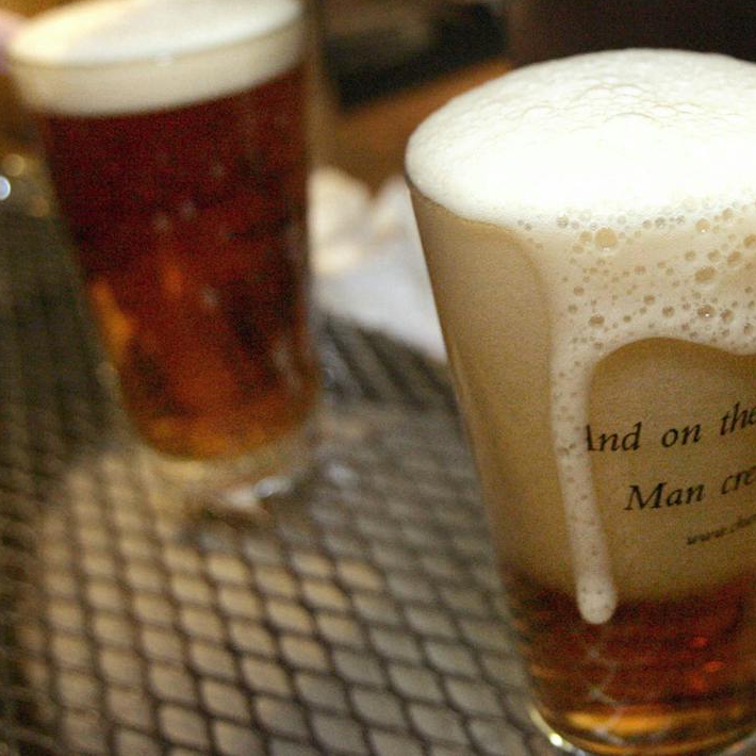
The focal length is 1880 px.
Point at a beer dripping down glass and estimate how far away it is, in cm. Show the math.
Location: (627, 376)
Opposite edges: (608, 58), (652, 750)
Span in pixels = sqrt((652 - 608)^2 + (750 - 58)^2) = 693 px
Physical span: about 14.6 cm
Distance from the camera = focal length * physical span / span in pixels = 1880 * 14.6 / 693 = 39.6 cm
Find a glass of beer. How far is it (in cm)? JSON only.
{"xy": [186, 218], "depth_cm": 52.6}
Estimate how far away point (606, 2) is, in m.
0.599
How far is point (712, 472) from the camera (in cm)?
40.0
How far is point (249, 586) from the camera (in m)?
0.508
